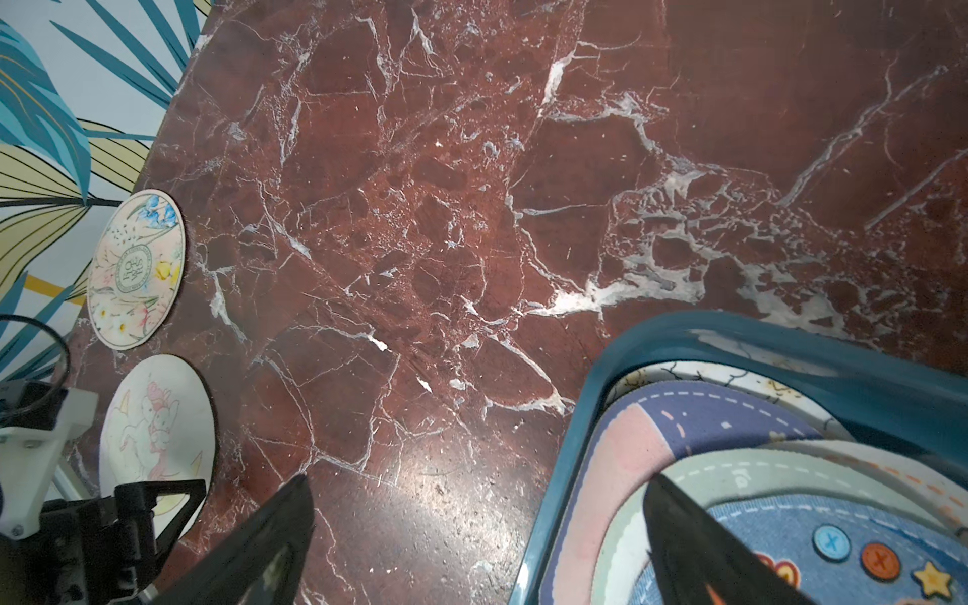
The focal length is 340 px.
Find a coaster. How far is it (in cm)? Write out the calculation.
Location: (139, 253)
Edges: (123, 349), (150, 189)
Size in the image = sqrt((150 - 123)**2 + (349 - 189)**2) = 162 px
Physical size ~ 18.0 cm
Distance = focal length * physical size / size in the image = 340 * 18.0 / 162 = 37.8 cm
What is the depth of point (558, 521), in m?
0.161
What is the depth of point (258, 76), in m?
0.381
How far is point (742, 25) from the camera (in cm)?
22.8
